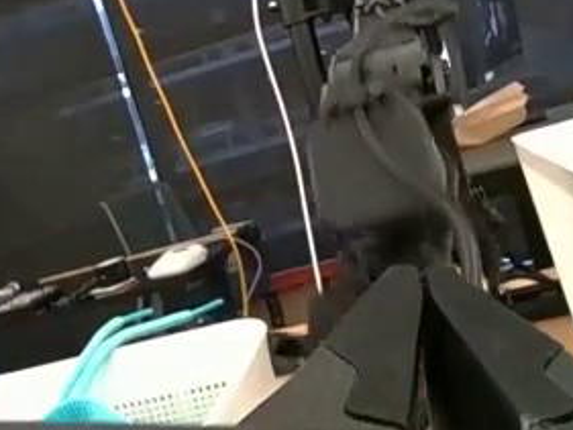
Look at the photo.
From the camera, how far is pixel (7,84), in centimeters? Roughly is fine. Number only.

317

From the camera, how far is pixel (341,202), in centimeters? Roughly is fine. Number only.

31

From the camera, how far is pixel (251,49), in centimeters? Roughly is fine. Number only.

301

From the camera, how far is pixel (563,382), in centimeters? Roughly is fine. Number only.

6

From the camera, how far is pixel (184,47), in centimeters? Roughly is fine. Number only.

305

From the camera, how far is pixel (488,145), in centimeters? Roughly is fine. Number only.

117

